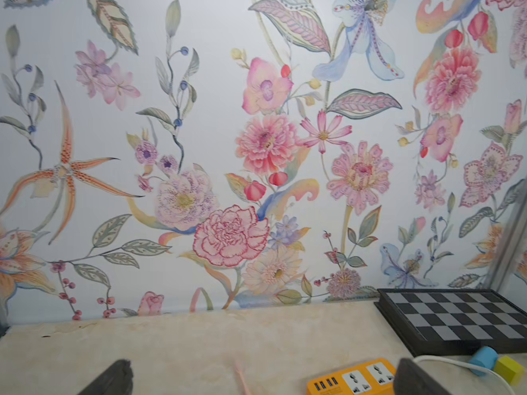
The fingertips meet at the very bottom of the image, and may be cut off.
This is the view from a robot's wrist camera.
gripper advance to level with the orange power strip at column 345, row 393 (cm) ... 18.3
alignment offset from the gripper axis to the orange power strip at column 345, row 393 (cm; use signs: + is right and up) ... (+12.0, -29.6)
